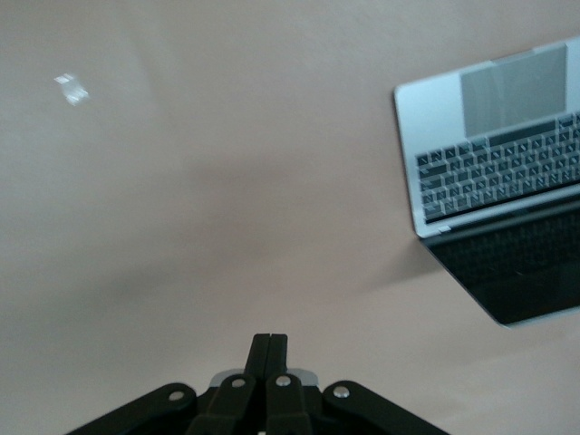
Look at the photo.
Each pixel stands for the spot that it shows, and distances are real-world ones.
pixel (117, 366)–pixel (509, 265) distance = 58.5 cm
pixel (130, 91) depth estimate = 42.5 cm
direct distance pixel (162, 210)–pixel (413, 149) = 34.8 cm
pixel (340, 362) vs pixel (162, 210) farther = pixel (340, 362)
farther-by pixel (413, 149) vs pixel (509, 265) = 6.4 cm
